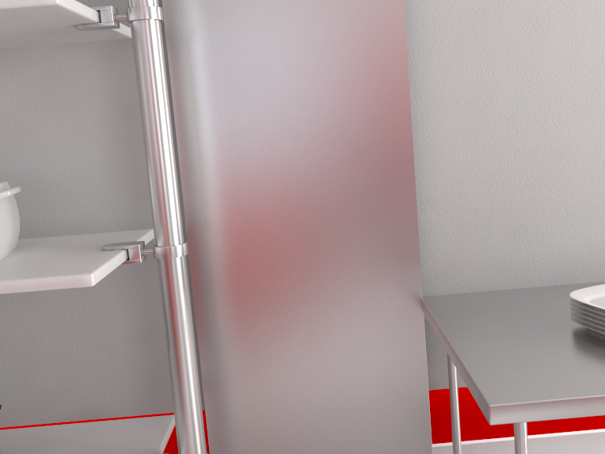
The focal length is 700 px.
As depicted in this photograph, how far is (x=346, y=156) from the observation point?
1.79 meters

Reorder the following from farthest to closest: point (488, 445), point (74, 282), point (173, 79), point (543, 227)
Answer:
point (488, 445), point (543, 227), point (173, 79), point (74, 282)

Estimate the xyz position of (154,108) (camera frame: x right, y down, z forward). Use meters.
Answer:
(-0.31, -0.25, 1.50)

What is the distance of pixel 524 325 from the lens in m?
1.55

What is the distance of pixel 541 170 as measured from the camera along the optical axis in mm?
1861

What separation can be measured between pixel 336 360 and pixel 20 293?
34.0 inches

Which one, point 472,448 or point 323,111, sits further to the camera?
point 472,448

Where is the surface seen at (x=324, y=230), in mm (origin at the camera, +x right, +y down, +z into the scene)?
(57, 8, 1818)

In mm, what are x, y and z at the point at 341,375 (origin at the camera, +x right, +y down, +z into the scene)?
(105, 395, 1879)

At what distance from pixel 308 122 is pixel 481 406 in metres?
0.85

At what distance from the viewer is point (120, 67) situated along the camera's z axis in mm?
1828

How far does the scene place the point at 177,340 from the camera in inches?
62.3

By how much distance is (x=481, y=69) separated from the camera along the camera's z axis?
182 centimetres

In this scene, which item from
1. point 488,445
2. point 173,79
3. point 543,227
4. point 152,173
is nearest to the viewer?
point 152,173

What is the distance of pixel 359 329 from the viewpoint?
1.86 meters

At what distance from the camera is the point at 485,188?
187 centimetres

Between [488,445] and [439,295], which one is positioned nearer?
[439,295]

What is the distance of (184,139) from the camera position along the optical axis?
178cm

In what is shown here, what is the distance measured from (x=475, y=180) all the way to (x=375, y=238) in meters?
0.32

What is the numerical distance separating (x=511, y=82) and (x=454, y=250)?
0.47 m

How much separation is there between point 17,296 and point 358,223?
3.07 ft

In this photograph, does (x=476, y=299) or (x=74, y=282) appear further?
(x=476, y=299)

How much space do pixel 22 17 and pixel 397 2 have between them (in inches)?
34.3
